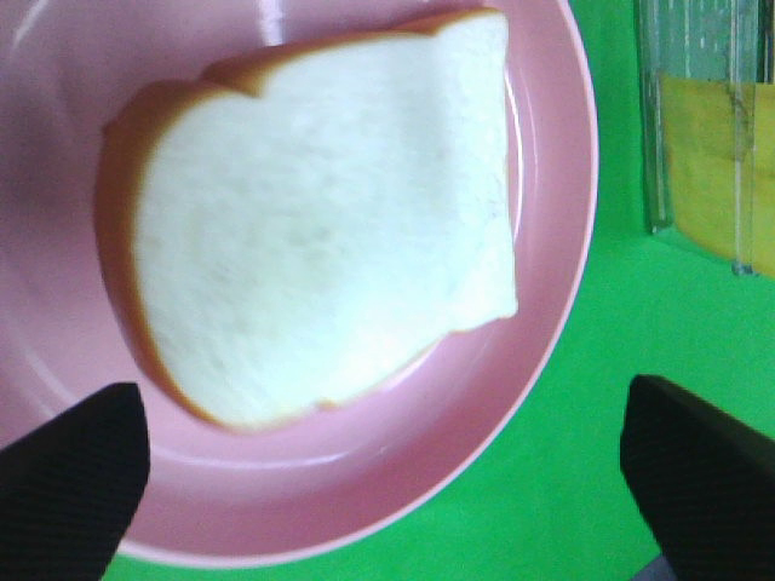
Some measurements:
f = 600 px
<question>Teleop check — nudging the hand 10 centimeters forward, would it still be short of the pink plate at <297, 490>?</question>
<answer>No</answer>
<question>Tell me the horizontal and vertical moves to align the end effector with the pink plate at <297, 490>. Use cm. Reply in plain English.</question>
<answer>The move is 2.9 centimeters to the left and 7.0 centimeters down.</answer>
